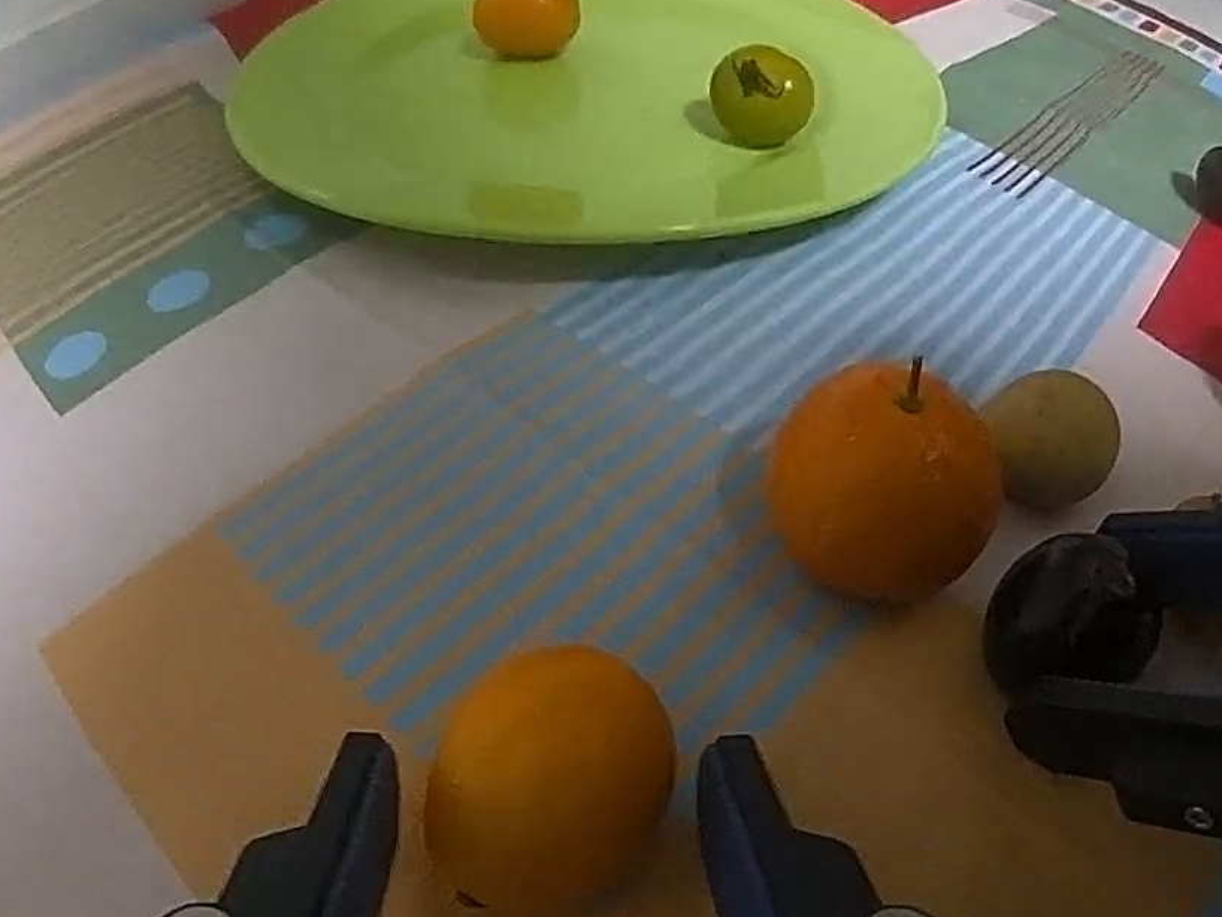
**Please estimate how far the dark round fruit near [1067, 614] lies from the orange near [553, 762]. Tell me briefly.**
Around 81 millimeters, point to point.

**will need to grip the orange near [553, 762], how wide is it
Tell me briefly.**
Close to 29 millimeters.

**depth of the green plate near [371, 108]
Tell me briefly.**
It's about 251 millimeters away.

